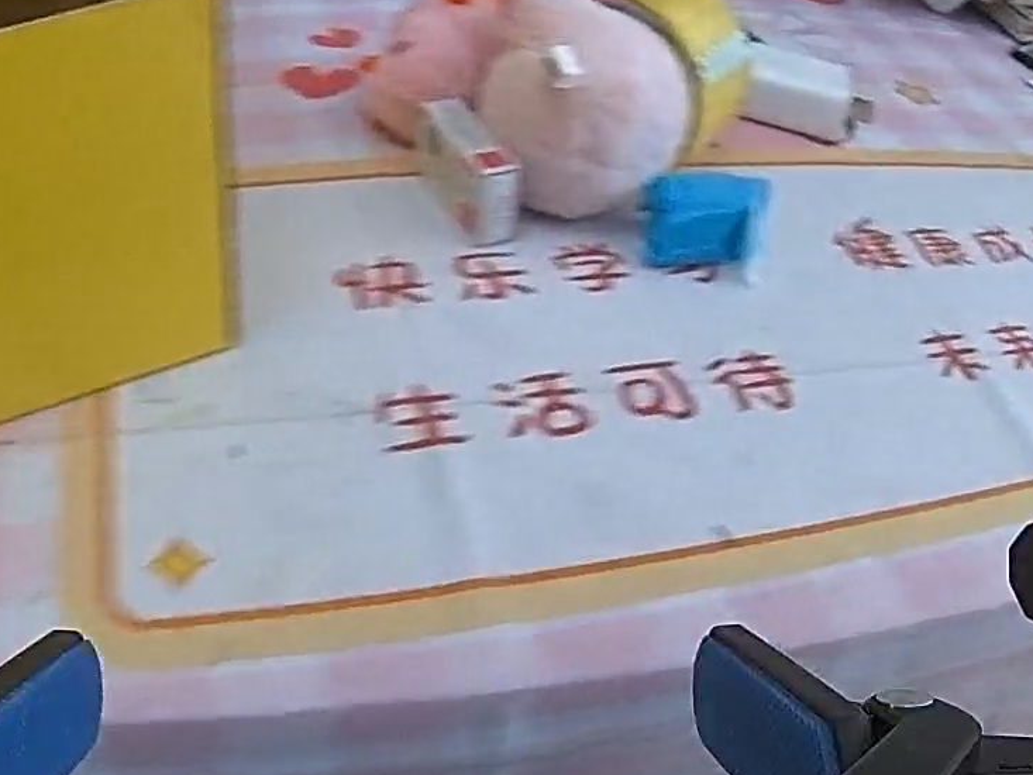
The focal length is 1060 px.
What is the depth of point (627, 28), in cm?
34.4
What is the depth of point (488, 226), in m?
0.361
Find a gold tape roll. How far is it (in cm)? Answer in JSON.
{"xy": [679, 17], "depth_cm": 35.5}
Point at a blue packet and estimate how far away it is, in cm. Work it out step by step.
Position in the image: (701, 221)
Edges: (641, 220), (764, 220)
Size in the image = 764 − 641 = 123 px
Real size ≈ 4.4 cm
Depth = focal length × real size / size in the image = 1060 × 4.4 / 123 = 37.9 cm
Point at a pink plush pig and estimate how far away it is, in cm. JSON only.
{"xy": [574, 102], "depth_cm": 33.4}
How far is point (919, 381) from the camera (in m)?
0.332
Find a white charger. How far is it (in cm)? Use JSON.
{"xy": [799, 95], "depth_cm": 44.1}
